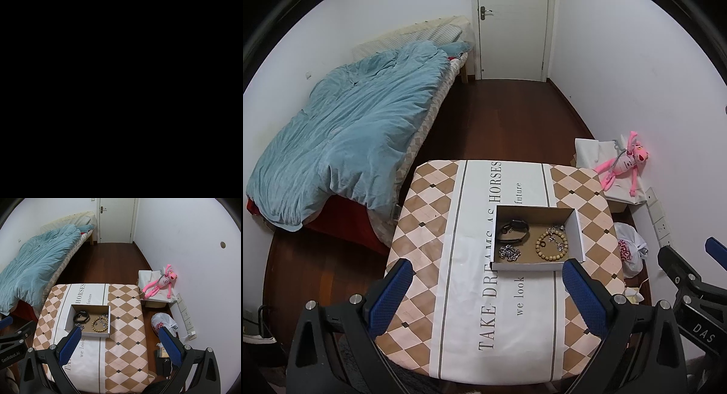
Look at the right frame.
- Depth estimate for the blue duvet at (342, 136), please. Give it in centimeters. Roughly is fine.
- approx. 39 cm
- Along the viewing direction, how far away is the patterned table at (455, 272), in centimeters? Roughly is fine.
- approx. 37 cm
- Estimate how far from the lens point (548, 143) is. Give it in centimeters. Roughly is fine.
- approx. 126 cm
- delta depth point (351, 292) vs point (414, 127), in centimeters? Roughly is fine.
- approx. 12 cm
